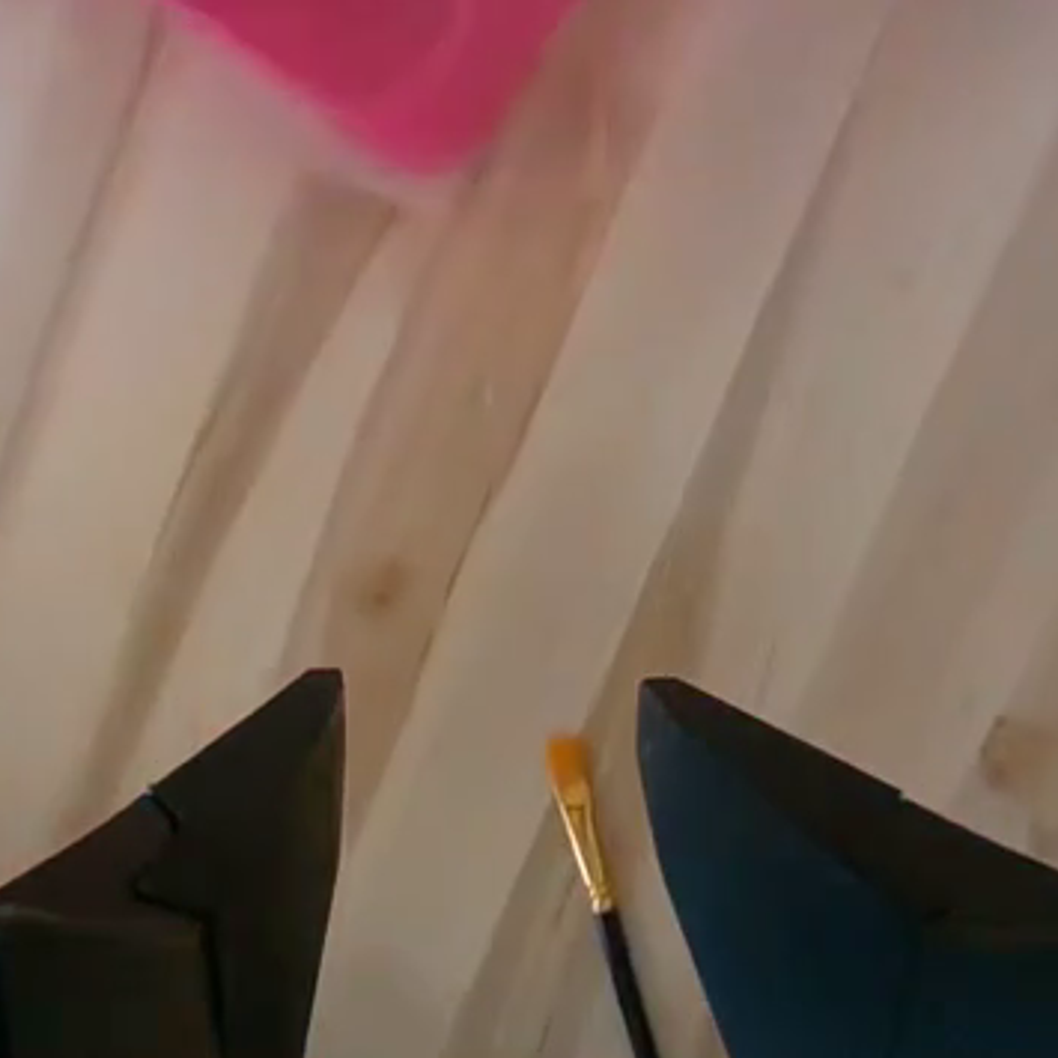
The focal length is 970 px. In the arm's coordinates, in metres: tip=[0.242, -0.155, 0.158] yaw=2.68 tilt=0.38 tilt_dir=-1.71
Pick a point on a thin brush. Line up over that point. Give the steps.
Thin brush: at (588, 865)
Spot straight below the gripper: (516, 619)
Error right in the picture ≈ 0.020 m
Error up in the picture ≈ -0.066 m
Picture right, in the arm's axes = (cos(yaw), sin(yaw)) = (cos(2.68), sin(2.68)) = (-0.895, 0.445)
Picture up, in the arm's axes = (-sin(yaw), cos(yaw)) = (-0.445, -0.895)
Move = error right × picture right + error up × picture up = 0.020 × (-0.895, 0.445) + (-0.066) × (-0.445, -0.895) = (0.011, 0.068) m
New position = tip + move = (0.242, -0.155) + (0.011, 0.068) = (0.253, -0.087) m
Distance to move = √(0.011² + 0.068²) = 0.069 m
Lined up to begin with (within 0.02 m)? 0.069 ≥ 0.02, so no
